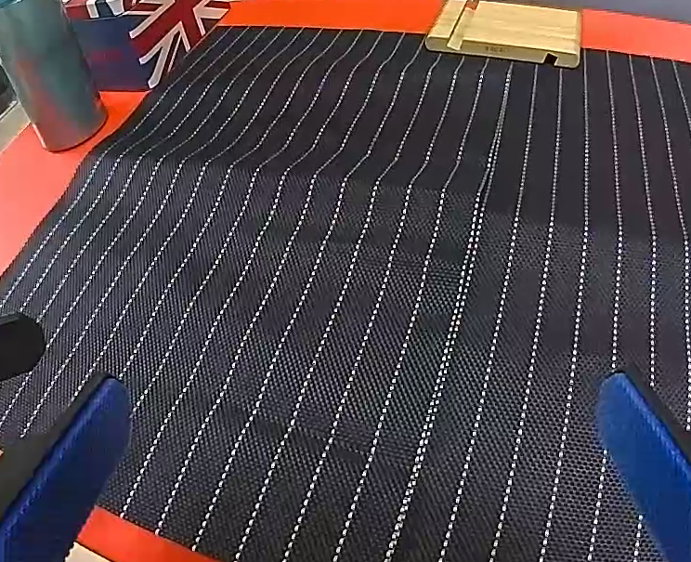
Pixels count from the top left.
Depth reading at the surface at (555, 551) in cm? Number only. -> 20.6
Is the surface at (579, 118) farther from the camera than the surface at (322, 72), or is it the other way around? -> surface at (322, 72)
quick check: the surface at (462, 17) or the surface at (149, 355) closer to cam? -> surface at (149, 355)
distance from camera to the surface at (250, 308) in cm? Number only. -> 30.7
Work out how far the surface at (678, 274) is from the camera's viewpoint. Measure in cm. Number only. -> 27.4
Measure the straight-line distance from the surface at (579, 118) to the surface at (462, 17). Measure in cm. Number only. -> 16.0
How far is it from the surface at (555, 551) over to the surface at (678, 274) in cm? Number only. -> 16.3
